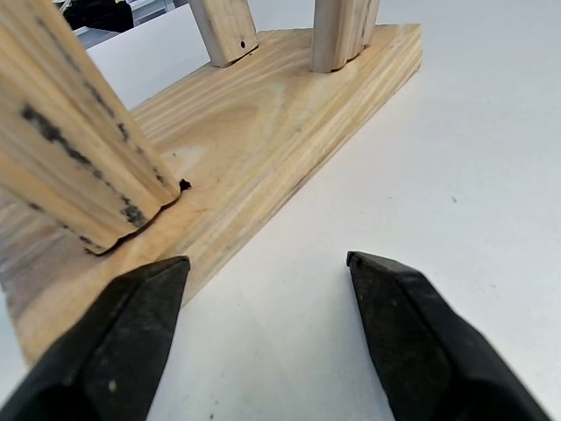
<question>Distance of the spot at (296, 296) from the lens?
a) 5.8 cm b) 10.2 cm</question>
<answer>b</answer>
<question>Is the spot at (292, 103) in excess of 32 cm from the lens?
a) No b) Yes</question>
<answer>a</answer>
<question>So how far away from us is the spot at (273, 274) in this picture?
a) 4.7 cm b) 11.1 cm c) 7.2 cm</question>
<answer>b</answer>
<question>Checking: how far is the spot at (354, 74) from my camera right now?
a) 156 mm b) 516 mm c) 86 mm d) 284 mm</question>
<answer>a</answer>
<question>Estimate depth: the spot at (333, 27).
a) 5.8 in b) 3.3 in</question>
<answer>a</answer>
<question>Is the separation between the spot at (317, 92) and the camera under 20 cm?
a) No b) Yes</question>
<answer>b</answer>
